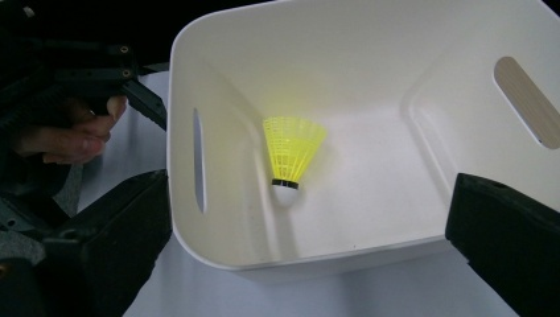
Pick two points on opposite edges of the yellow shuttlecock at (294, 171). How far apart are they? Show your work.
Actual size ≈ 8.3 cm
Edges: (294, 118), (294, 201)
Size in the image = 201 − 118 = 83 px
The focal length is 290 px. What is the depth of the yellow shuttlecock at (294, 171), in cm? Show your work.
Depth = focal length × actual size / size in the image = 290 × 8.3 / 83 = 29.0 cm
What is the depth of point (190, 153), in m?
0.185
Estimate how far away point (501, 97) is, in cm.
23.8
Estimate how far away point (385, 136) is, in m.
0.318
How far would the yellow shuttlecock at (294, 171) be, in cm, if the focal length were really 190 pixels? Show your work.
Depth = focal length × actual size / size in the image = 190 × 8.3 / 83 = 19.0 cm
